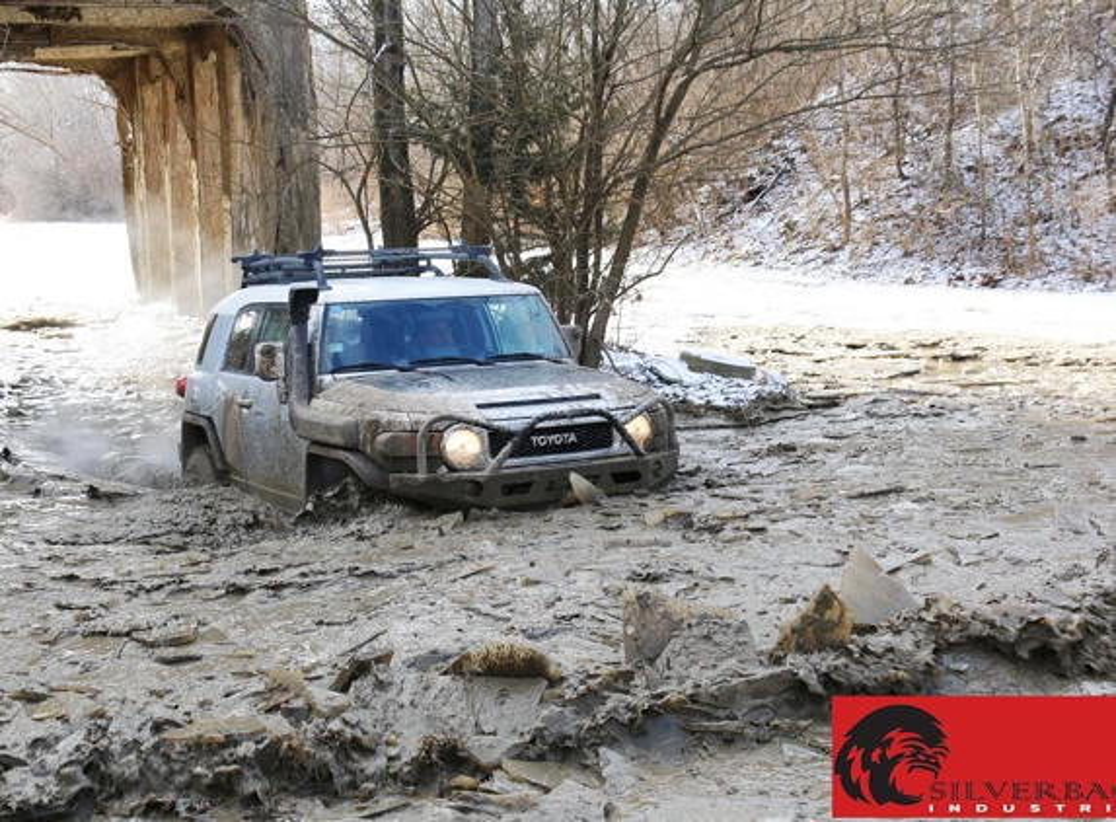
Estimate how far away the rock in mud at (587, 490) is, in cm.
835.2
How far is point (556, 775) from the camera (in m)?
4.680
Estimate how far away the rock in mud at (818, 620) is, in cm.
544.5
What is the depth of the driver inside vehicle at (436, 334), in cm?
923.4
